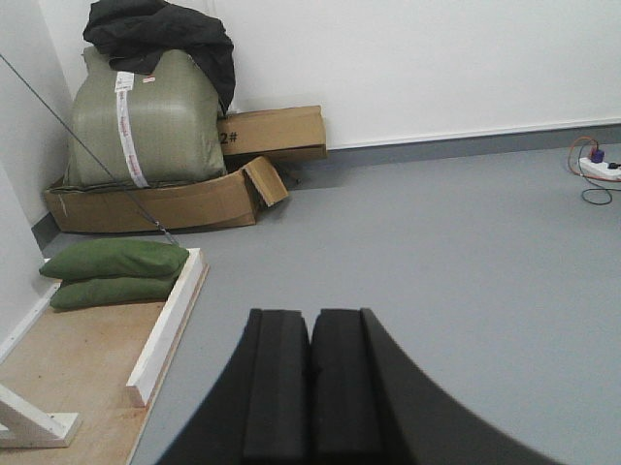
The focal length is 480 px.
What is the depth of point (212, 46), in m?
2.050
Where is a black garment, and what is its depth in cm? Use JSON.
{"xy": [132, 31], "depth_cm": 195.3}
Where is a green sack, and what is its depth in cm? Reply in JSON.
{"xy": [100, 257], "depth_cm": 160.3}
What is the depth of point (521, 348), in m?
1.297
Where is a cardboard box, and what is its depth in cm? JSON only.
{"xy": [287, 135], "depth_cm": 214.9}
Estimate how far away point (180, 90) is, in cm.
193.9
